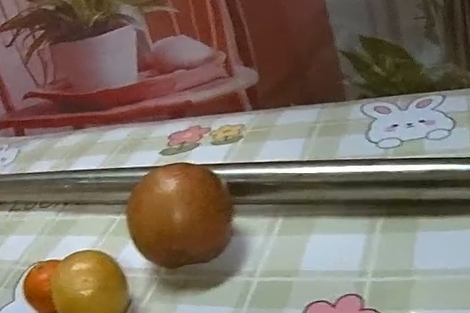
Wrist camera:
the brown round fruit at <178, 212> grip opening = 6cm
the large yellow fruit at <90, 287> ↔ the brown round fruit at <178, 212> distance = 7cm
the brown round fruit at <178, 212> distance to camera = 31cm
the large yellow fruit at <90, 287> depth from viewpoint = 29cm
